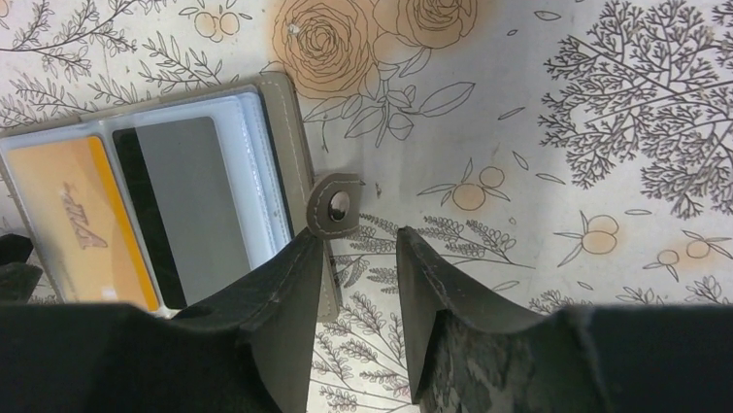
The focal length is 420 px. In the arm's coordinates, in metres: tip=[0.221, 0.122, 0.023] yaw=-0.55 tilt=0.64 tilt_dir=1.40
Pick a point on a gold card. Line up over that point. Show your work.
Gold card: at (61, 170)
Where the gripper would land: (372, 217)
Gap right in the picture ≈ -0.138 m
Gap up in the picture ≈ 0.015 m
Picture right, in the arm's axes = (cos(yaw), sin(yaw)) = (cos(-0.55), sin(-0.55)) = (0.853, -0.523)
Picture up, in the arm's axes = (-sin(yaw), cos(yaw)) = (0.523, 0.853)
Move = gap right × picture right + gap up × picture up = -0.138 × (0.853, -0.523) + 0.015 × (0.523, 0.853) = (-0.110, 0.085) m
Goal = tip + move = (0.221, 0.122) + (-0.110, 0.085) = (0.111, 0.207) m
Length of the move = √((-0.110)² + 0.085²) = 0.139 m
Lined up to begin with (within 0.02 m)? 0.139 ≥ 0.02, so no
